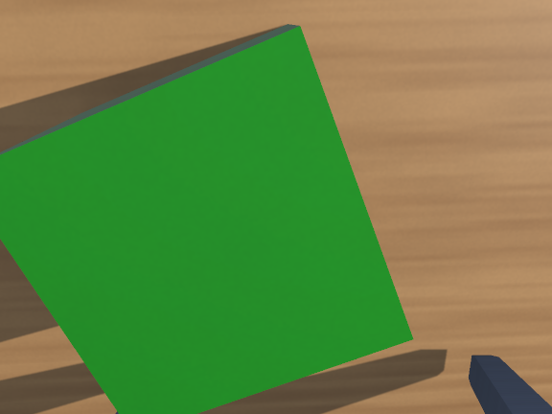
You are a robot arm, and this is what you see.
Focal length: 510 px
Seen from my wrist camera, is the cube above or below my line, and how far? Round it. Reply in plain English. Shift 5 cm up to line up.
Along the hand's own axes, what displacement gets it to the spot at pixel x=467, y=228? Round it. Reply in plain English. The move is 3 cm to the right, 3 cm up and 1 cm forward.
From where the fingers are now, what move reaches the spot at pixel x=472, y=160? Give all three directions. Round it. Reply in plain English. 3 cm to the right, 5 cm up and 1 cm forward in the hand's frame.
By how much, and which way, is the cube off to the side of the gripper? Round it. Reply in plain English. I'd say 2 cm to the left.
